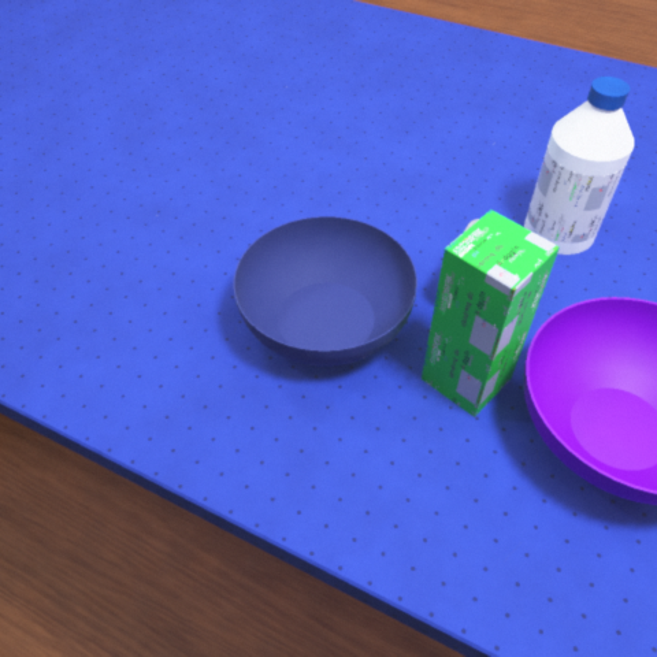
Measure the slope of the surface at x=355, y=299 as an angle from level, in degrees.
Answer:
1
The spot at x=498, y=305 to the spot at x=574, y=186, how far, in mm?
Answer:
217
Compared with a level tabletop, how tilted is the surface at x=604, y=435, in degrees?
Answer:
0
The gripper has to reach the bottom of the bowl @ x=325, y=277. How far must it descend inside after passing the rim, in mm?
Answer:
53
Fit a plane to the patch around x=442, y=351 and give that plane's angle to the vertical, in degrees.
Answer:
0
